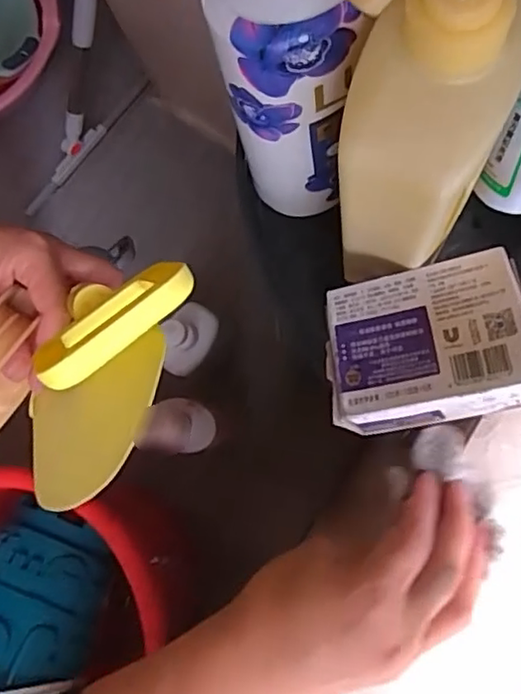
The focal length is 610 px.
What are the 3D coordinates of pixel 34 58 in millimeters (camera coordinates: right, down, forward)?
(-368, -472, 931)

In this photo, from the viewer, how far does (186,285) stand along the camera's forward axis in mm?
268

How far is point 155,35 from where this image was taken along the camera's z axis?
35.73 inches

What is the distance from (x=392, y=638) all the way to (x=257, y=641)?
64 mm

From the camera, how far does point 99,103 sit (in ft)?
3.308

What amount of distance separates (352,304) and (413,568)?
5.19 inches

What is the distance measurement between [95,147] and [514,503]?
0.945 metres

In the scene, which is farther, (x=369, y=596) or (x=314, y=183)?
(x=314, y=183)

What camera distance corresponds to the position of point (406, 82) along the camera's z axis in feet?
0.641

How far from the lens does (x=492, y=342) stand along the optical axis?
27.6cm

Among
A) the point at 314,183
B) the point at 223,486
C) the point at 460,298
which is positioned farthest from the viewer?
the point at 223,486

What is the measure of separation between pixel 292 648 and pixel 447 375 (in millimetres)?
148

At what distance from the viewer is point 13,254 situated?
0.345 m

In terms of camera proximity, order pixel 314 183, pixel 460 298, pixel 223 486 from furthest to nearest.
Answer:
1. pixel 223 486
2. pixel 314 183
3. pixel 460 298

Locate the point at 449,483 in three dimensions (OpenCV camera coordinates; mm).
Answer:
(109, 73, 370)

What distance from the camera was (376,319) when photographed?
0.304 metres

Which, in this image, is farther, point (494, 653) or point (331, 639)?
point (494, 653)

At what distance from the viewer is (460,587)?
13.17 inches

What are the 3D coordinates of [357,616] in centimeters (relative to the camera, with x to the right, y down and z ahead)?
(4.7, 12.1, 32.1)

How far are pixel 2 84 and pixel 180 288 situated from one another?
85.0 cm

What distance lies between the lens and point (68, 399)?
0.332 m

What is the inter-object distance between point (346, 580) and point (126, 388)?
14.2cm
